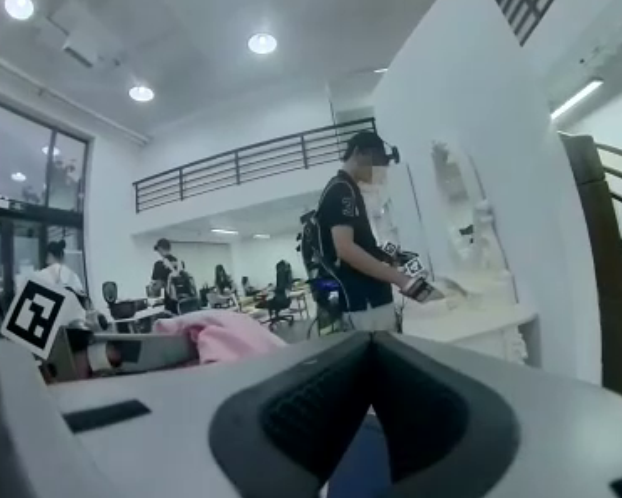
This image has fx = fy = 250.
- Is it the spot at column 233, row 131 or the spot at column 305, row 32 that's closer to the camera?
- the spot at column 305, row 32
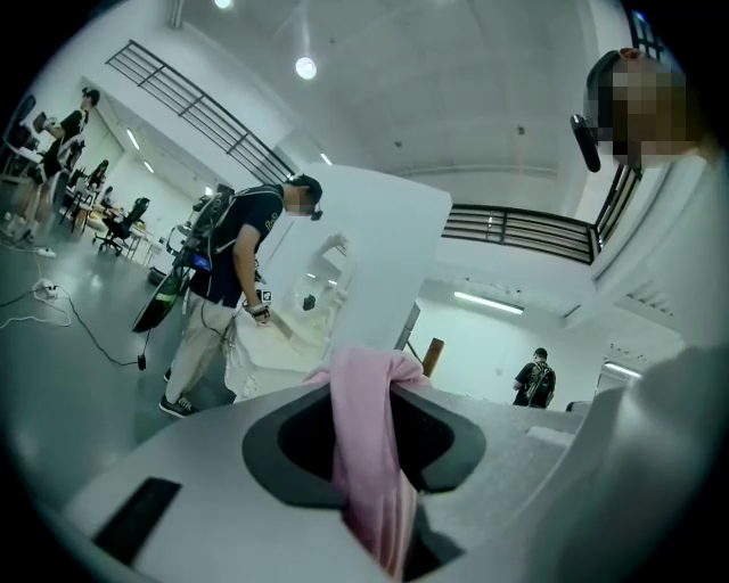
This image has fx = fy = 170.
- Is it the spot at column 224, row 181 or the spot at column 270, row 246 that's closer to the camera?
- the spot at column 270, row 246
